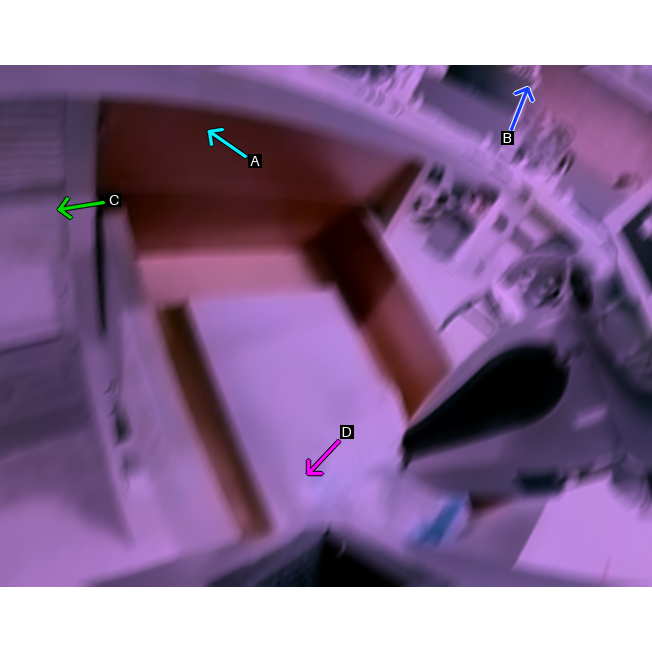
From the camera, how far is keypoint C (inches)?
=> 4.3in
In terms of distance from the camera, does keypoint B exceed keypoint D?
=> yes
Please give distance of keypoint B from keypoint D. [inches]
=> 100.2in
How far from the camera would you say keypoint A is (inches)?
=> 5.4in
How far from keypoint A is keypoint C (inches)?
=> 2.8in
